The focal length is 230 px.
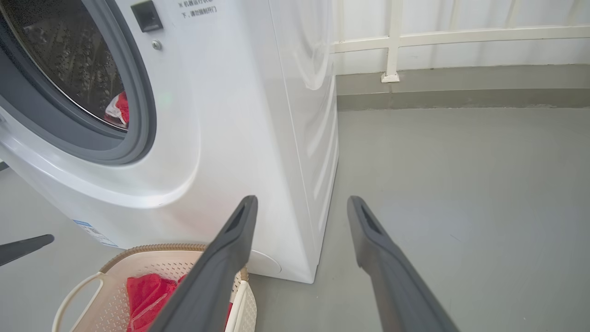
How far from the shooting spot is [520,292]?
1.147 feet

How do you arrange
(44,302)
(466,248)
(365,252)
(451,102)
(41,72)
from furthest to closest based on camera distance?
(451,102), (44,302), (466,248), (41,72), (365,252)

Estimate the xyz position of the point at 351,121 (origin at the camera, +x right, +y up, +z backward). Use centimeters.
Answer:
(21.7, 16.3, -84.7)

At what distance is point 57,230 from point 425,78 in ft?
4.562

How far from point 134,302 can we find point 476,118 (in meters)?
1.041

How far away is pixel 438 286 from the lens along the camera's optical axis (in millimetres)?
382

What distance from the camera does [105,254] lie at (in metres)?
0.576

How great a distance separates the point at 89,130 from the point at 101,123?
2.9 cm

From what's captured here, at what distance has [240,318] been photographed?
0.943 ft

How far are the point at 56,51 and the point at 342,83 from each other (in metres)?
0.849

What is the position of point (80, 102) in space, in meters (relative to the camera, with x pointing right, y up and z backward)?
(-0.379, 0.113, -0.389)

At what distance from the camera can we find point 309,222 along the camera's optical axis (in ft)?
1.136

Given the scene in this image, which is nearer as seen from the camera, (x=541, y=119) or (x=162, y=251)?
(x=162, y=251)

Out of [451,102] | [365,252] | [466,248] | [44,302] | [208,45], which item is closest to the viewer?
[365,252]

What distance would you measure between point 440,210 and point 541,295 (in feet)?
0.679

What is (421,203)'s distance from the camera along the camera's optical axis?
1.706ft

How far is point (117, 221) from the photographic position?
43.5cm

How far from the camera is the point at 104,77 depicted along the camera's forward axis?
455 millimetres

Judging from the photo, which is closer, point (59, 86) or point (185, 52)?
point (185, 52)

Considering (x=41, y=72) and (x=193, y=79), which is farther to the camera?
(x=41, y=72)

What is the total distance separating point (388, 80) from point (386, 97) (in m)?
0.089

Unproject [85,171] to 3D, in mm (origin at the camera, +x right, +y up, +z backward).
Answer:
(-353, -11, -374)

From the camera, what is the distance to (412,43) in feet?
2.610
